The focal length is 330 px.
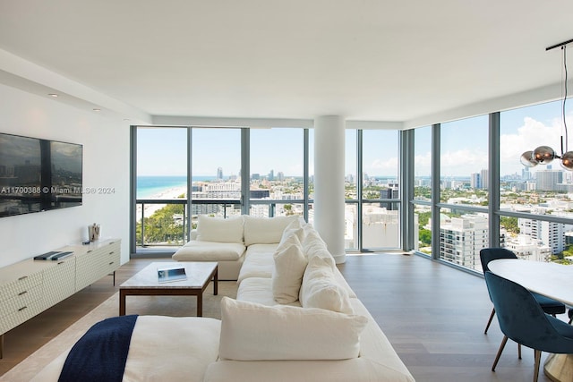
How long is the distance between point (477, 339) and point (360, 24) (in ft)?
9.65

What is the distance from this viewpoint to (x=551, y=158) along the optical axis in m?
2.56

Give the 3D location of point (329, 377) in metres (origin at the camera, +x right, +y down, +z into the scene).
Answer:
(0.19, 0.84, 1.48)

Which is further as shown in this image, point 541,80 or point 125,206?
point 125,206

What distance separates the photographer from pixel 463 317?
3.55 meters

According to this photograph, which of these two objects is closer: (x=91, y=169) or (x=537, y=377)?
(x=537, y=377)

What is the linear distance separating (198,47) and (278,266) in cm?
193

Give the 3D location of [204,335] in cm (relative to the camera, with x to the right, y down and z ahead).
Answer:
(-48, 84, 193)

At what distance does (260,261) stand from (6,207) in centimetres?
264

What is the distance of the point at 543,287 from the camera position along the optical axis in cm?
233

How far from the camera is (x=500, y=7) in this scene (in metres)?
2.05

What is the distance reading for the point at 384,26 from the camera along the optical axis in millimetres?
2309

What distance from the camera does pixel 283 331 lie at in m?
1.56

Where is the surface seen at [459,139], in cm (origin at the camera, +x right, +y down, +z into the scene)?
(290, -87, 551)

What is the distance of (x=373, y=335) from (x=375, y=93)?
10.4 feet

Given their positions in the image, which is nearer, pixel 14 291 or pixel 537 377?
pixel 537 377

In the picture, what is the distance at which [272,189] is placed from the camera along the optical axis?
645cm

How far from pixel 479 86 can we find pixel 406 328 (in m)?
2.90

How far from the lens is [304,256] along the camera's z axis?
9.66 ft

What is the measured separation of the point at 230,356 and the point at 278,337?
0.25 meters

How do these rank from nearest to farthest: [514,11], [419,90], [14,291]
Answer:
[514,11] → [14,291] → [419,90]

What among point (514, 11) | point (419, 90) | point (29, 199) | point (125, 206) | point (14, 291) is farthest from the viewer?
point (125, 206)

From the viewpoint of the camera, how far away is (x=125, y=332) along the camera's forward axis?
185cm
